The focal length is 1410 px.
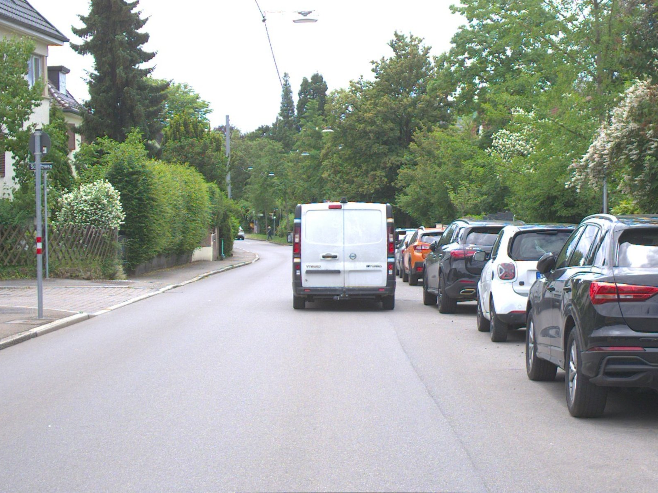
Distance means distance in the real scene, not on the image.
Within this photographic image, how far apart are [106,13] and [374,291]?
36.0 meters

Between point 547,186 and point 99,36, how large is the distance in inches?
1137

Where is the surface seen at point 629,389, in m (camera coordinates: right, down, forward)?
(2.19, 1.03, 10.25)

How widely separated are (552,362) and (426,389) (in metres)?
1.38

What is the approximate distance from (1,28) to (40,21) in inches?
86.1

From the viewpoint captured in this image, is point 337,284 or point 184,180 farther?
point 184,180

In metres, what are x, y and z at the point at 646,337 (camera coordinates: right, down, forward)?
(2.28, 0.65, 10.10)

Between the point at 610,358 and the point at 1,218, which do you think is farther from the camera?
the point at 1,218

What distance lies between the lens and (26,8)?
43280mm

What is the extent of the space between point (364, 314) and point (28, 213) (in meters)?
14.8

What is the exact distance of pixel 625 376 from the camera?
10.3 meters

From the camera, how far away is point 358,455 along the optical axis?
9.03 metres

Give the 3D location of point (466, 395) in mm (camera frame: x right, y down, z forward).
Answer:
(1197, 1284, 12210)

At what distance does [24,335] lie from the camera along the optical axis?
18.6 meters

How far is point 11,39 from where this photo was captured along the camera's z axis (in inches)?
1654

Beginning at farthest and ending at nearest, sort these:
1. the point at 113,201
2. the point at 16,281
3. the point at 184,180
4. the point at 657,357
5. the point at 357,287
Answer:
the point at 184,180 → the point at 113,201 → the point at 16,281 → the point at 357,287 → the point at 657,357

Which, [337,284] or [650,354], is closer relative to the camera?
[650,354]

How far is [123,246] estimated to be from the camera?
126 feet

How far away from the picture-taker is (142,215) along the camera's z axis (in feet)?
138

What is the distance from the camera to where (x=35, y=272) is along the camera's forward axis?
35.5 meters

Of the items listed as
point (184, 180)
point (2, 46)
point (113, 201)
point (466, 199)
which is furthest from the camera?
point (466, 199)

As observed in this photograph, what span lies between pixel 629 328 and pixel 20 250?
89.3 feet

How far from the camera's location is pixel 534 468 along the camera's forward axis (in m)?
8.67
